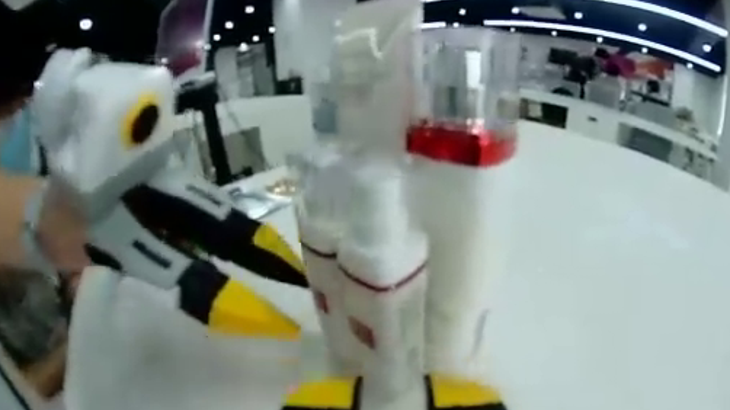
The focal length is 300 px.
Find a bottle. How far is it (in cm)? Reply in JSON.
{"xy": [383, 250], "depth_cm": 9.9}
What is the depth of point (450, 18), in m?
4.20
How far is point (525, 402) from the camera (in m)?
0.14
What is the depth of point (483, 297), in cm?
13.6
